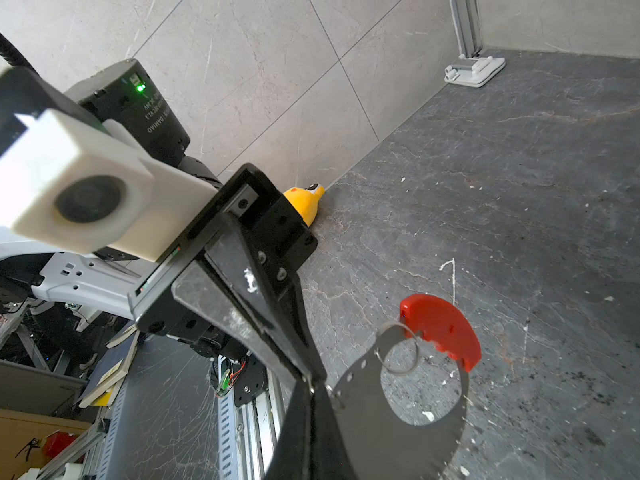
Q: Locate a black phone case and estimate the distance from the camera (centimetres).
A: not in this picture
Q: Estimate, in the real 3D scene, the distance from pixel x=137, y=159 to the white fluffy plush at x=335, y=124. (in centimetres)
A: no white fluffy plush in this image
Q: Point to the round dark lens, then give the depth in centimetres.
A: x=90, y=199, 9.0 cm
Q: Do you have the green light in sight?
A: yep
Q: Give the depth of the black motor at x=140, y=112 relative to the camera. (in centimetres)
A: 16.0
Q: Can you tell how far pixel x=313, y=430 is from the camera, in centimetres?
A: 7.0
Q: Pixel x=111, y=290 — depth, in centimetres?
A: 37.4
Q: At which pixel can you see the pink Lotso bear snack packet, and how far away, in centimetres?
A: not in the image
